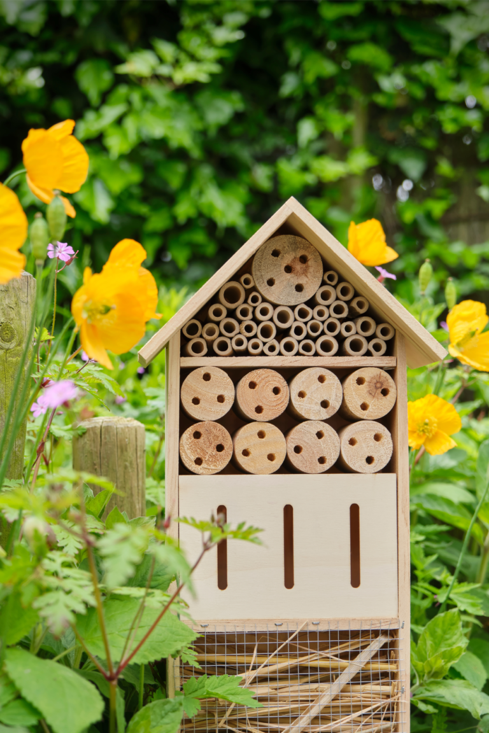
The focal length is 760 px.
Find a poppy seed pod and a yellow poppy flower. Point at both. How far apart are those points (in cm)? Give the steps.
Poppy seed pod: at (56, 218), depth ≈ 46.4 cm
Yellow poppy flower: at (115, 303), depth ≈ 50.6 cm
Gap across the image ≈ 5.6 cm
Depth gap = 50.6 - 46.4 = 4.2 cm
Distance = sqrt(gap across the image^2 + depth gap^2) = sqrt(5.6^2 + 4.2^2) = 7.0 cm
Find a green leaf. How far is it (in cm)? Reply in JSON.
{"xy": [121, 626], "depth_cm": 51.9}
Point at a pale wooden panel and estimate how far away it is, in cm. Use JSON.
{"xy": [309, 545], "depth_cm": 62.8}
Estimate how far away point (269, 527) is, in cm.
62.5
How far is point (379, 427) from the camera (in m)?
0.645
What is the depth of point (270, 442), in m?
0.635
